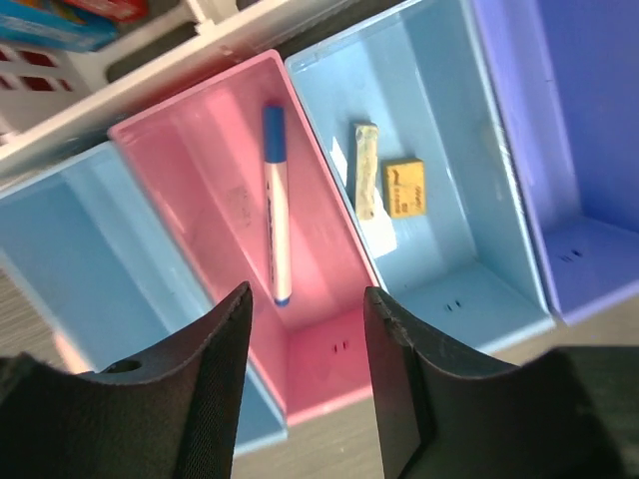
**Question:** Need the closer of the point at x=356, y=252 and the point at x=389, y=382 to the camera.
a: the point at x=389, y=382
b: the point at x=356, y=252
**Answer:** a

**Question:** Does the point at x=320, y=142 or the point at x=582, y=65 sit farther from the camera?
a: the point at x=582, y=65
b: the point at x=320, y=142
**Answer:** a

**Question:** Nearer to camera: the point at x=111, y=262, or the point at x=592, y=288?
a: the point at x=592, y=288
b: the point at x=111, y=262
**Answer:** a

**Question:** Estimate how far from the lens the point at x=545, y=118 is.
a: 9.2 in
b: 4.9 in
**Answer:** a

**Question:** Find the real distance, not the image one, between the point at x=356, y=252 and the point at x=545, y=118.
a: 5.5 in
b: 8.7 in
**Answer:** a

